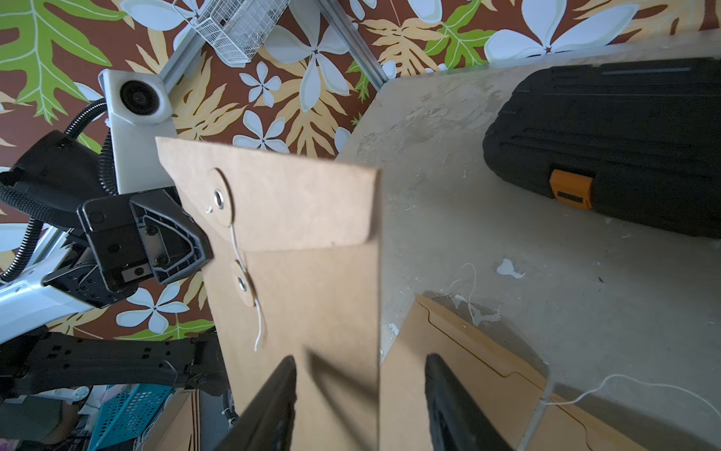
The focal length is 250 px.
Measured from the camera, the point at column 186, row 103 is 581 millimeters away.
The camera is separated from the point at column 262, row 30 by 484 millimeters.
The estimated depth of the point at column 119, row 20 from the camera is 485 millimeters.
